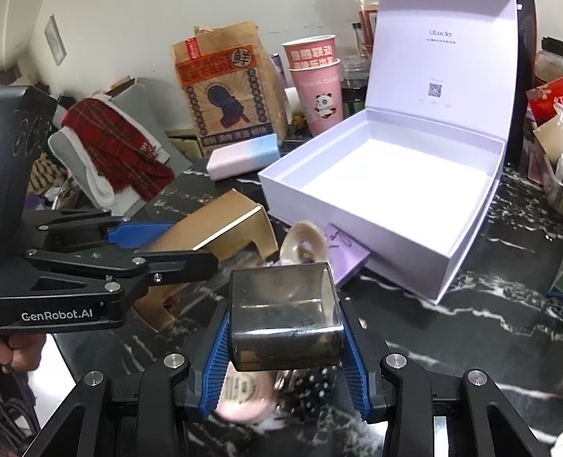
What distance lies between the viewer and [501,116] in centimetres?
24.8

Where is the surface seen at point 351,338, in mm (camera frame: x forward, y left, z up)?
(86, -23, -36)

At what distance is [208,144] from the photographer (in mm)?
497

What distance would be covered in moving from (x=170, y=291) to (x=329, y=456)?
153mm

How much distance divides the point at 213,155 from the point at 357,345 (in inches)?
17.14

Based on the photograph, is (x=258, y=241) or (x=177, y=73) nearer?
(x=258, y=241)

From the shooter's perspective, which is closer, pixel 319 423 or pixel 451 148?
pixel 319 423

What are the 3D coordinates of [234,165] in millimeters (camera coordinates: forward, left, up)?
(430, 73, 99)

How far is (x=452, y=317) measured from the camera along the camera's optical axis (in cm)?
19.2

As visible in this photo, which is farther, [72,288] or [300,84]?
[300,84]

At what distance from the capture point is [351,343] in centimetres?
8.3

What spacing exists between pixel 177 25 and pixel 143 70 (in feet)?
1.169

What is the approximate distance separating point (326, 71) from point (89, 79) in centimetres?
175.5

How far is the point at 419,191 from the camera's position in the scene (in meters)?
0.310

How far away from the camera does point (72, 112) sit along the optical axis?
75.7 cm

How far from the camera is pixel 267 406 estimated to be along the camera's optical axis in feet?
0.541

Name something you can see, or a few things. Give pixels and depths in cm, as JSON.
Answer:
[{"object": "pink round case", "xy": [246, 395], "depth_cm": 17.0}, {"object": "smoky translucent cube box", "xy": [287, 318], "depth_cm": 9.9}]

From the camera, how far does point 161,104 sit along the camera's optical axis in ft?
3.566
